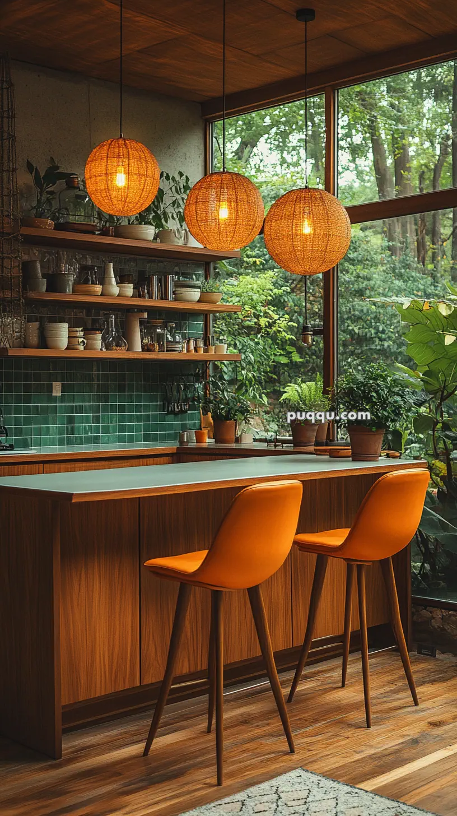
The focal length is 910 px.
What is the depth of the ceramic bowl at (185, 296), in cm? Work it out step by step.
Edge pixels: (173, 294), (200, 295)
Actual size ≈ 17.8 cm
Apparent size = √((200 - 173)² + (295 - 294)²) = 27 px
Distance = focal length · actual size / apparent size = 910 · 17.8 / 27 = 599.9 cm
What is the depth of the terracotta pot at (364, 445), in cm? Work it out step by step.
Edge pixels: (347, 431), (385, 431)
Actual size ≈ 17.3 cm
Apparent size = 385 - 347 = 38 px
Distance = focal length · actual size / apparent size = 910 · 17.3 / 38 = 414.3 cm
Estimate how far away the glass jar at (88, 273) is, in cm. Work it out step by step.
Edge pixels: (77, 281), (100, 281)
Actual size ≈ 14.5 cm
Apparent size = 100 - 77 = 23 px
Distance = focal length · actual size / apparent size = 910 · 14.5 / 23 = 573.7 cm
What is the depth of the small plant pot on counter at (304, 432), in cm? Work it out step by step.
Edge pixels: (290, 425), (318, 425)
Actual size ≈ 16.0 cm
Apparent size = 318 - 290 = 28 px
Distance = focal length · actual size / apparent size = 910 · 16.0 / 28 = 520.0 cm
